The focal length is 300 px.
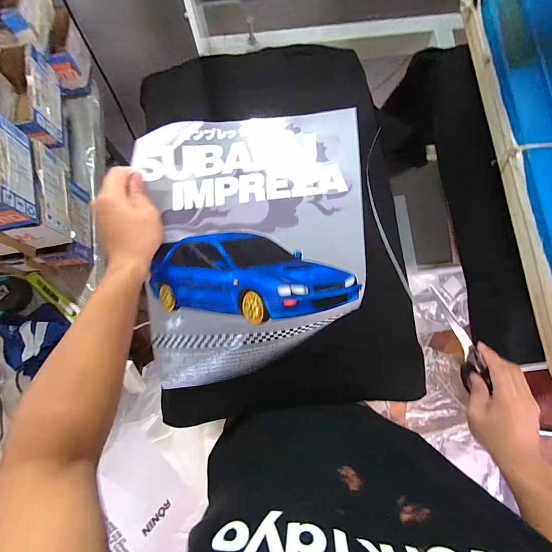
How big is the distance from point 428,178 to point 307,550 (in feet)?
2.169

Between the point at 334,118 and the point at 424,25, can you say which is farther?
the point at 424,25

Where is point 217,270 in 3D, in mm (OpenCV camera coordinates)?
(-75, -7, 391)

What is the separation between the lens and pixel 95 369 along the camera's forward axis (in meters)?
0.316

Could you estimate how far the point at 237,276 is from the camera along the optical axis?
389mm

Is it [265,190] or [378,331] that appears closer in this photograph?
[265,190]

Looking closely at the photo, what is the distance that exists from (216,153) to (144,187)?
105 millimetres

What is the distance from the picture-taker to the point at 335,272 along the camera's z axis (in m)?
0.366

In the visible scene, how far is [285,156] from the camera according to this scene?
39.4 cm

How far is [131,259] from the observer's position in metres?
0.356

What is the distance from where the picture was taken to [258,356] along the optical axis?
432mm

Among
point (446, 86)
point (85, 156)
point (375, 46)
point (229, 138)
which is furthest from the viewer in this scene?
point (375, 46)

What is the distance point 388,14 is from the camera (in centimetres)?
75.5

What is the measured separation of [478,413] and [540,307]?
0.557 ft

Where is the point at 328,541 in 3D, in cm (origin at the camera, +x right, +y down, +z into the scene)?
(3.5, 17.9, 19.8)

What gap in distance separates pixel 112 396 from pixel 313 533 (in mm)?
250

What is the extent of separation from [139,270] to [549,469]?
554 mm

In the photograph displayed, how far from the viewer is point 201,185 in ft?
1.315

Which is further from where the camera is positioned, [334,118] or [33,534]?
[334,118]

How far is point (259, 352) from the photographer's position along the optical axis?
0.428 meters

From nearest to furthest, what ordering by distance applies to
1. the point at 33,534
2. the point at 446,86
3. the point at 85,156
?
1. the point at 33,534
2. the point at 446,86
3. the point at 85,156

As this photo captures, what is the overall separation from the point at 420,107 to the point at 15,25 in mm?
789

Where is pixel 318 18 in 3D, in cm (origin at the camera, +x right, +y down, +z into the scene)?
(10.5, -64.2, 79.0)
